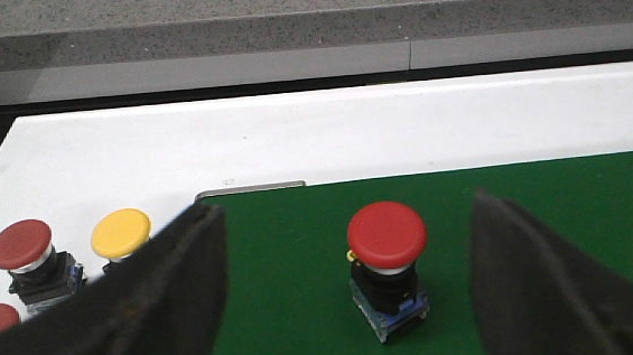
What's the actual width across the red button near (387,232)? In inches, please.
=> 1.5 in.
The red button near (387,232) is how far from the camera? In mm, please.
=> 270 mm.
